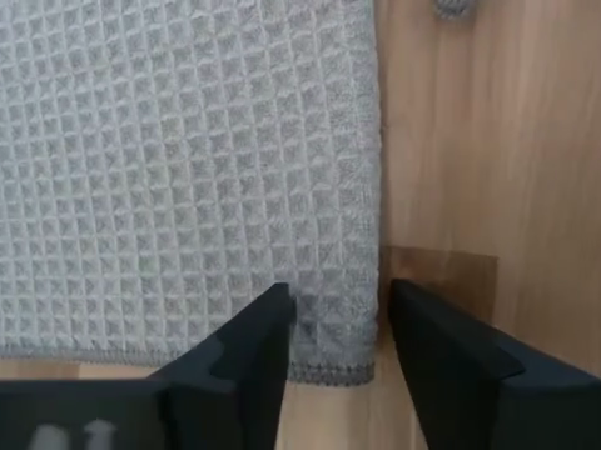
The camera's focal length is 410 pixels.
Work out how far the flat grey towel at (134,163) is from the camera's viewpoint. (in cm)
The flat grey towel at (134,163) sits about 11.9 cm away.
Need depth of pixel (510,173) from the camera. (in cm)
Roughly 9.6 cm from the viewpoint.
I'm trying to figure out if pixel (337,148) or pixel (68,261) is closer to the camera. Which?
Pretty sure it's pixel (337,148).
